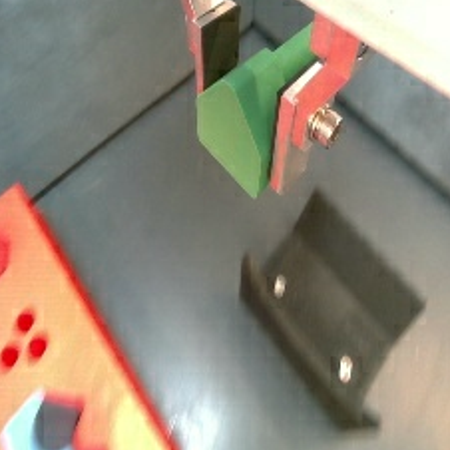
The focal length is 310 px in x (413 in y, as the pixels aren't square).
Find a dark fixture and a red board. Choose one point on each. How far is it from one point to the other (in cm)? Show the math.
Dark fixture: pixel (339, 311), depth: about 28.6 cm
Red board: pixel (50, 341), depth: about 23.4 cm
Difference across the image: about 23.7 cm
Depth difference = 28.6 - 23.4 = 5.2 cm
Straight-line distance = sqrt(difference across the image^2 + depth difference^2) = sqrt(23.7^2 + 5.2^2) = 24.3 cm
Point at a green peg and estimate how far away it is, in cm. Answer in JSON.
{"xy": [243, 118], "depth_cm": 13.0}
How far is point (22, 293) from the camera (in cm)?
24.9
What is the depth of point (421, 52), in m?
0.063
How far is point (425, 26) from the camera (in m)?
0.062
